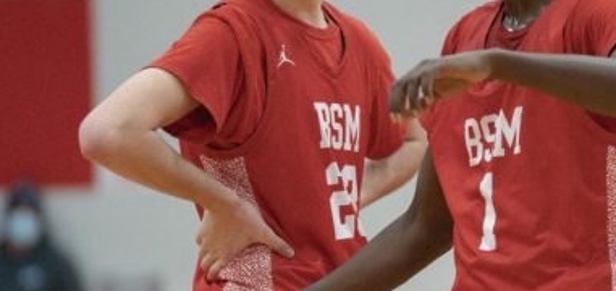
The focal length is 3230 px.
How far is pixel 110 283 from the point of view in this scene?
18650 mm

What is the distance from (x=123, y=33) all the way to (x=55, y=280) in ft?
4.86

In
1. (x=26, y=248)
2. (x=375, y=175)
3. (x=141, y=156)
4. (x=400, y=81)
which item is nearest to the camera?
(x=400, y=81)

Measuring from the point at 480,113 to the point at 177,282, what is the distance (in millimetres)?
12029

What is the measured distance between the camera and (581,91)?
5.65 metres

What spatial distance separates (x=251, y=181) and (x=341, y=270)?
0.78 metres

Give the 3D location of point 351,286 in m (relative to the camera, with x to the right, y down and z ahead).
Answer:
(0.09, 0.29, 6.72)

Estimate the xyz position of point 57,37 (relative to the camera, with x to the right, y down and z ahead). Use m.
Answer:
(-1.46, -0.63, 18.84)

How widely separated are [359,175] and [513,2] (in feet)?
4.80

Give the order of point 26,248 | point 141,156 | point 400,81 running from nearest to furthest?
point 400,81, point 141,156, point 26,248

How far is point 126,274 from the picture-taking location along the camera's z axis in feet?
61.0

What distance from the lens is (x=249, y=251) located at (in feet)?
24.5

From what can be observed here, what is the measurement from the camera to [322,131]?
7.67m

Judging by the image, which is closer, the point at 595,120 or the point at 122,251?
the point at 595,120

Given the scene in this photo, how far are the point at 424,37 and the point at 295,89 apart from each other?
32.9 ft

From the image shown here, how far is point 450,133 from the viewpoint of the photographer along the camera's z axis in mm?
6654

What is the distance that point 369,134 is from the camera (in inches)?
327

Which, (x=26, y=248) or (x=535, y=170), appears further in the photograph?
(x=26, y=248)

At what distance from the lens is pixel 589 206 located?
20.6 ft

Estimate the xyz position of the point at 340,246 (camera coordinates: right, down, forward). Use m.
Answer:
(0.08, 0.24, 7.67)

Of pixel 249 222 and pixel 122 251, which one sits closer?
pixel 249 222

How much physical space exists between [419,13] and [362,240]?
9812 millimetres

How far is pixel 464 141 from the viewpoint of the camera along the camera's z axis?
6591mm
